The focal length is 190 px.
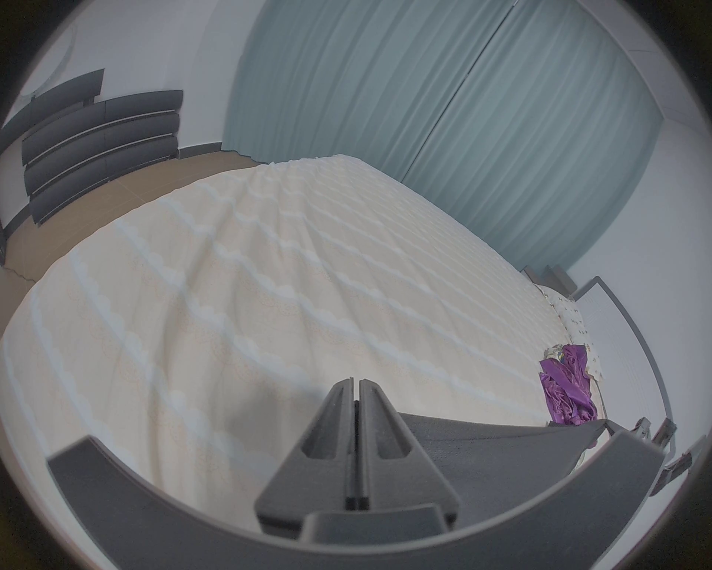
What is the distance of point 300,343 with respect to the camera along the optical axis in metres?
0.181

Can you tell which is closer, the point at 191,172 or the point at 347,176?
the point at 347,176

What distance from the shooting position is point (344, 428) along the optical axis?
58 millimetres

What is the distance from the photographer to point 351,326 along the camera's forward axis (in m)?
0.219

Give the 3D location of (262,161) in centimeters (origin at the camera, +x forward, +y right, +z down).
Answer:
(144.5, -82.4, -110.4)

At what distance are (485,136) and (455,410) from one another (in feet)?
4.904

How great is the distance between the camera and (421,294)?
0.326 m

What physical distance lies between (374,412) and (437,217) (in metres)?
0.900

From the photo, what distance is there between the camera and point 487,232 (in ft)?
4.191

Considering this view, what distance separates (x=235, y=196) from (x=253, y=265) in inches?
6.60

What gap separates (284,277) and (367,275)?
0.126 meters

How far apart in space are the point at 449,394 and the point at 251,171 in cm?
54.7

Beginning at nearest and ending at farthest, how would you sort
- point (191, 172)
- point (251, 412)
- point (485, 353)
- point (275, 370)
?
point (251, 412) → point (275, 370) → point (485, 353) → point (191, 172)

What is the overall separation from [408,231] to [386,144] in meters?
1.017

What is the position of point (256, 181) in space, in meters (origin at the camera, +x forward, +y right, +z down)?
(0.342, -0.204, -0.213)

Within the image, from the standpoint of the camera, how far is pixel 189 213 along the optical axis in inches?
8.33

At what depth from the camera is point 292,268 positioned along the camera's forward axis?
0.240 meters

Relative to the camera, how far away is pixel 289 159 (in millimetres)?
1367

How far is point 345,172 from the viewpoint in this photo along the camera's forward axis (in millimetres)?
650

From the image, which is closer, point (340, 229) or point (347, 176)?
point (340, 229)

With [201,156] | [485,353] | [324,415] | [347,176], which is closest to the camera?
[324,415]

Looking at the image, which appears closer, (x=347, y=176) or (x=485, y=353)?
(x=485, y=353)

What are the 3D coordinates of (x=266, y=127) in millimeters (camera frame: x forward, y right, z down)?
(1229, -726, -1300)
